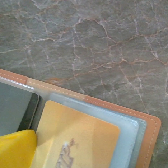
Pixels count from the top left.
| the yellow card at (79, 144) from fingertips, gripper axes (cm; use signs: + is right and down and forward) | [-2, 1, 0] |
